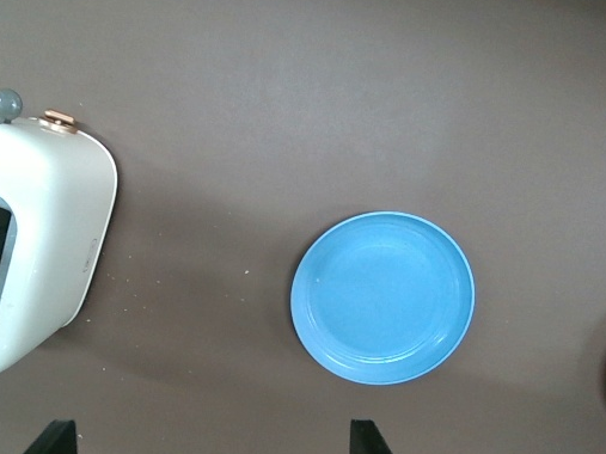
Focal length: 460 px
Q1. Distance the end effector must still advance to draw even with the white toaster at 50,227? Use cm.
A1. 21.9 cm

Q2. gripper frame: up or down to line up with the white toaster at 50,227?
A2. up

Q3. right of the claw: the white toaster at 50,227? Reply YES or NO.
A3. NO

